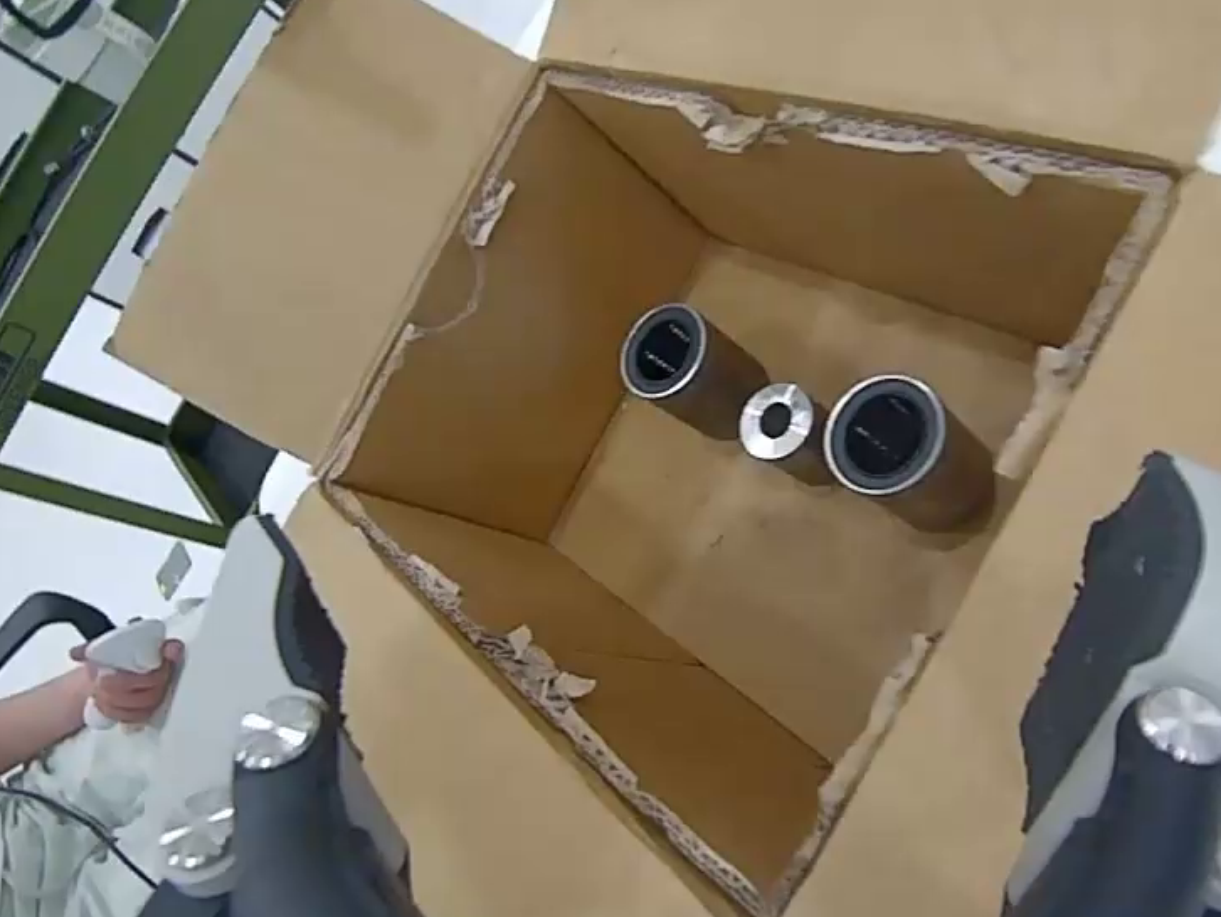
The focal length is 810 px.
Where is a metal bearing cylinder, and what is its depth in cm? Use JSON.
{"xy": [893, 443], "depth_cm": 33.2}
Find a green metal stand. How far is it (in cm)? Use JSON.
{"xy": [58, 221], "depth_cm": 68.9}
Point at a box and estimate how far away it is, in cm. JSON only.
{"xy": [902, 29], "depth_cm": 25.3}
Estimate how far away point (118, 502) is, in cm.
81.9
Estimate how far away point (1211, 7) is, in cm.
19.7
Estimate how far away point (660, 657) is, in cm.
38.5
